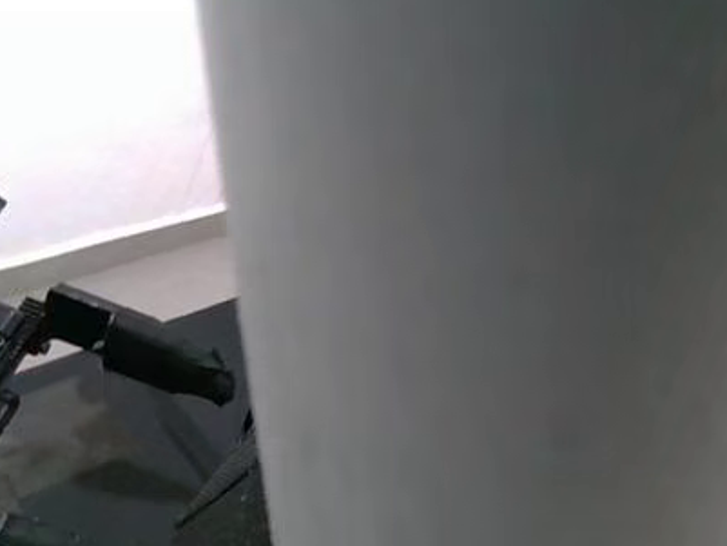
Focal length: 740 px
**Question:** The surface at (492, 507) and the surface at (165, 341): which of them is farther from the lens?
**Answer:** surface at (165, 341)

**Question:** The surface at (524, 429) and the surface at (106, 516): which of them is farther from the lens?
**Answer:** surface at (106, 516)

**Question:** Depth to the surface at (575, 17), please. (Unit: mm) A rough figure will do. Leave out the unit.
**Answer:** 40

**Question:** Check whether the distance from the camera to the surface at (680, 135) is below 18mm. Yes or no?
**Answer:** No.

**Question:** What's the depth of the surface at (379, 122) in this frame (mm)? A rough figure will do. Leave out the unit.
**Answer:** 46

